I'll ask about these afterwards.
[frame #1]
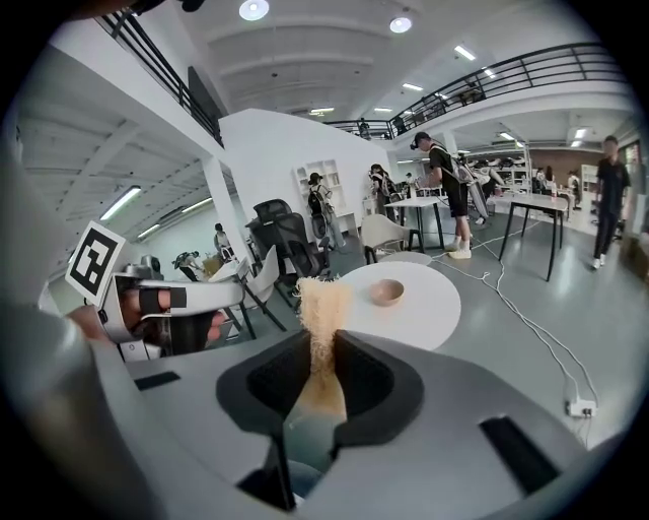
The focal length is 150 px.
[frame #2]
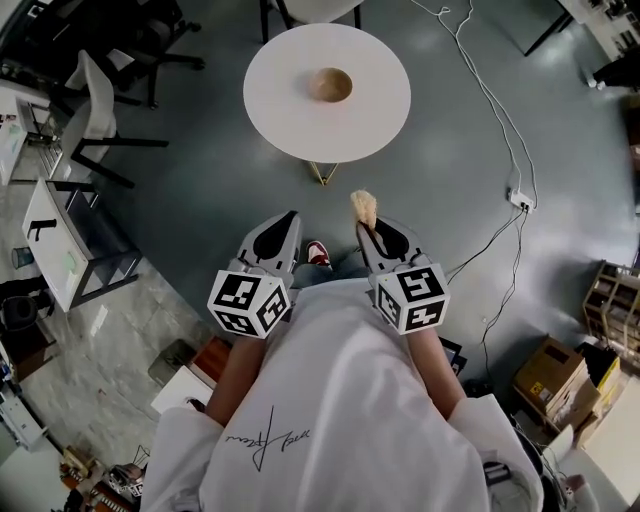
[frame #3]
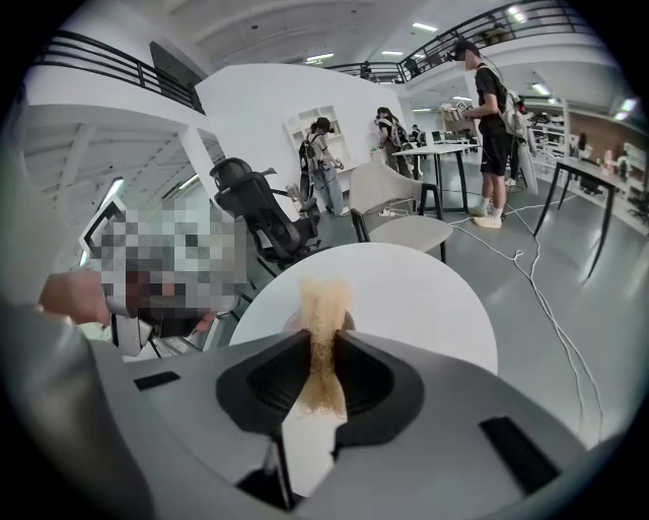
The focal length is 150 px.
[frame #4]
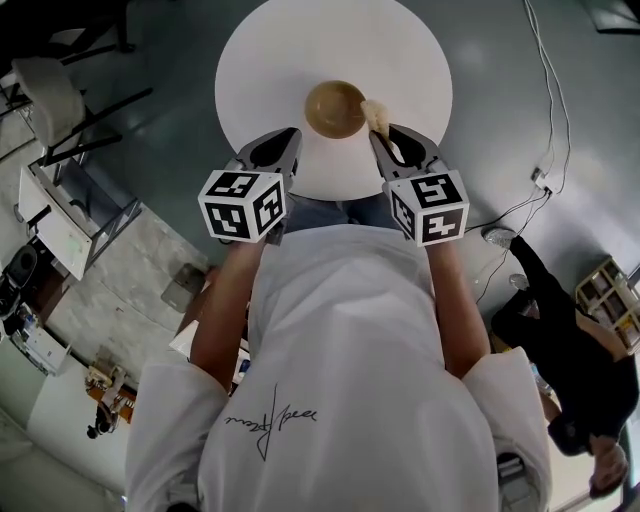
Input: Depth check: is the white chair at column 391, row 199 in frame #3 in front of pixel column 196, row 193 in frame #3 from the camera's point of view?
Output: Yes
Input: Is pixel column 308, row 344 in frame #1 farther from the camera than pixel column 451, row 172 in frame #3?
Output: No
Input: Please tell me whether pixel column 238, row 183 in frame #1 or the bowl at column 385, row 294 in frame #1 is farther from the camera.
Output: Pixel column 238, row 183 in frame #1
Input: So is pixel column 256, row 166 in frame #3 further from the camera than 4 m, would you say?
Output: No
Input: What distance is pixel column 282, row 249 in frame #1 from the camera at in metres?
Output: Roughly 1.343 m
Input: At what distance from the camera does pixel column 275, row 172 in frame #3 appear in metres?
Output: Roughly 1.888 m
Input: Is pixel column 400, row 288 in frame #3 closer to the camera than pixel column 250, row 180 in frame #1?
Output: Yes
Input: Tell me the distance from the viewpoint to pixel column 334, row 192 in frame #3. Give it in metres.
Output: Roughly 2.465 m
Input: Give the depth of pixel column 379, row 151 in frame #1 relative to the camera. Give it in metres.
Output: Roughly 3.569 m
